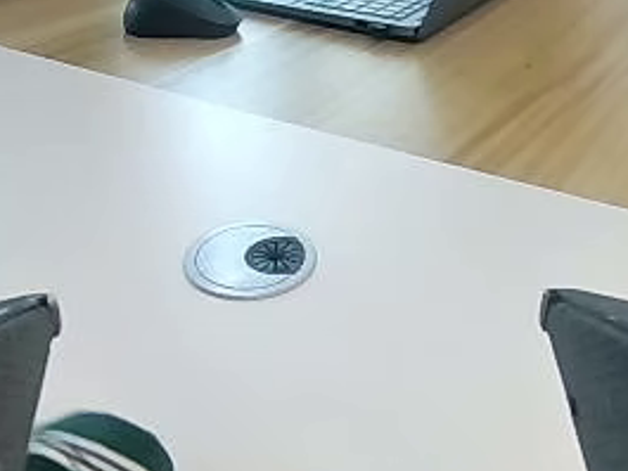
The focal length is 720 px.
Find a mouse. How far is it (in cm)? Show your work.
Location: (164, 10)
Edges: (124, 10), (238, 14)
Apparent size = sqrt((238 - 124)^2 + (14 - 10)^2) = 114 px
Physical size: about 9.8 cm
Depth = focal length * physical size / apparent size = 720 * 9.8 / 114 = 61.9 cm
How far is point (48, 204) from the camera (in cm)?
37.9
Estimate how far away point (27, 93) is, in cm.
50.5
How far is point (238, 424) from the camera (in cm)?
25.0
